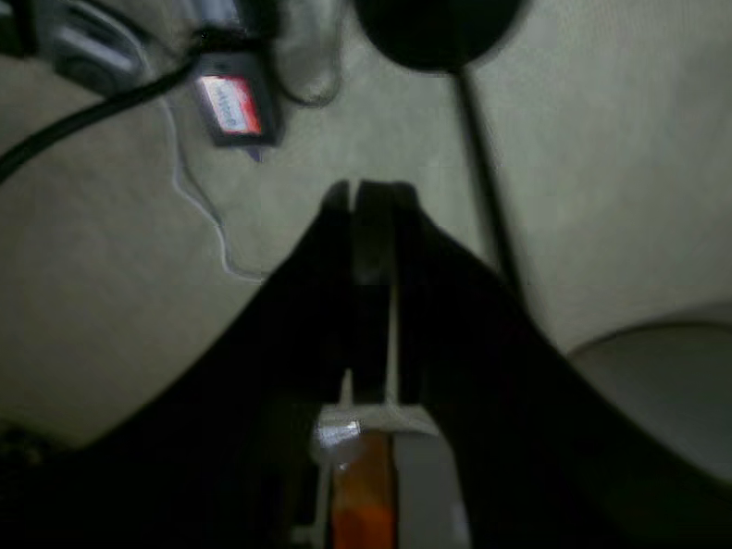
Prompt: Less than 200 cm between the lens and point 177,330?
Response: Yes.

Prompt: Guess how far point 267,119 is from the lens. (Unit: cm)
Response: Roughly 65.7 cm.

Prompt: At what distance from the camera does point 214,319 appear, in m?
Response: Roughly 1.096 m.

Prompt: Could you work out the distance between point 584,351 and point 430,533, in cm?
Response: Roughly 71.7 cm.

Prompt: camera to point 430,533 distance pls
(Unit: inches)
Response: Roughly 56.7 in.

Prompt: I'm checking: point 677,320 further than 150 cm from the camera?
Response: No.

